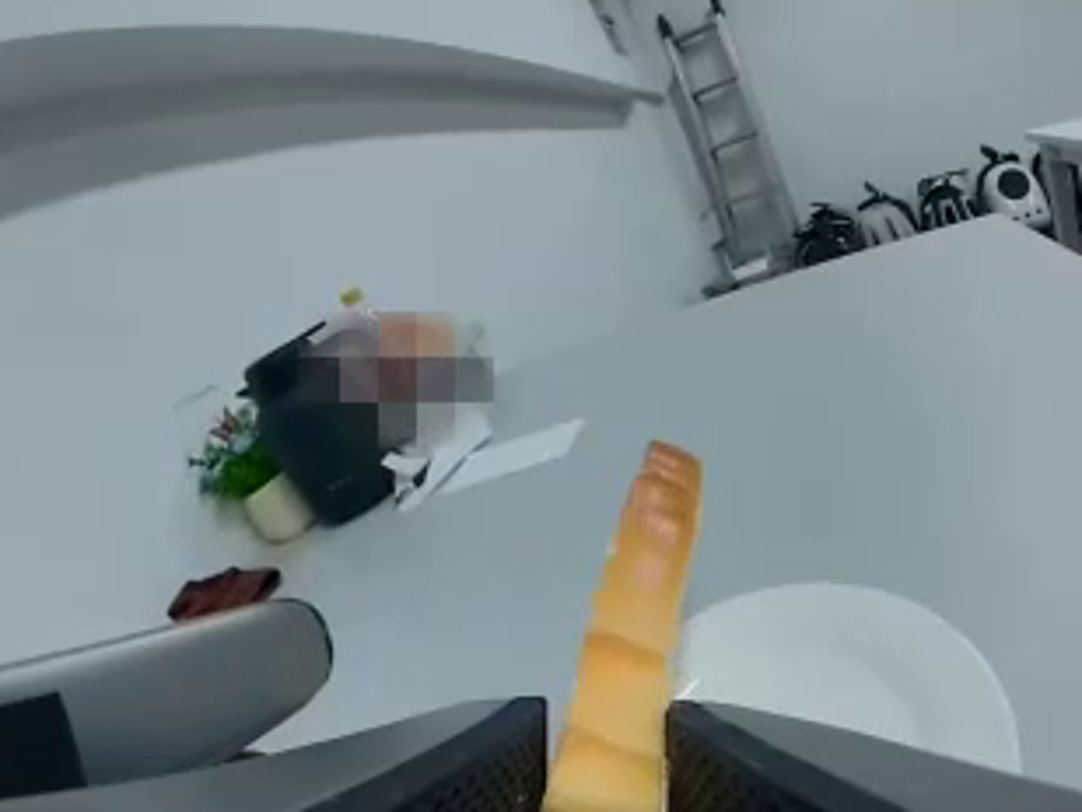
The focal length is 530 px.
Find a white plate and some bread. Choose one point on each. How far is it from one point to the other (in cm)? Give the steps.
White plate: pixel (852, 680), depth ≈ 16.5 cm
Bread: pixel (625, 596), depth ≈ 12.2 cm
Difference in the image plane ≈ 9.5 cm
Depth difference = 16.5 − 12.2 = 4.3 cm
Total distance = √(difference in the image plane² + depth difference²) = √(9.5² + 4.3²) = 10.4 cm
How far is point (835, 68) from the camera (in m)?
2.46
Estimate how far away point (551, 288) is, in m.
1.47
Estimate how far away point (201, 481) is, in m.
0.59
